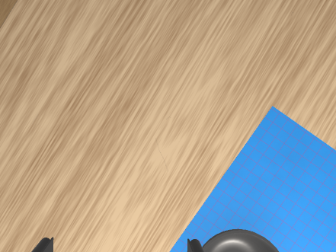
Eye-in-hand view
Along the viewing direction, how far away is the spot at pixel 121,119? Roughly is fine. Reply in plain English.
The spot at pixel 121,119 sits about 33cm away.
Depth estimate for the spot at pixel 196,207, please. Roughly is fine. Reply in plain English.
It's roughly 34cm from the lens.
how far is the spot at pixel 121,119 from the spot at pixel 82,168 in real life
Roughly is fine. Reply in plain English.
Approximately 8cm.
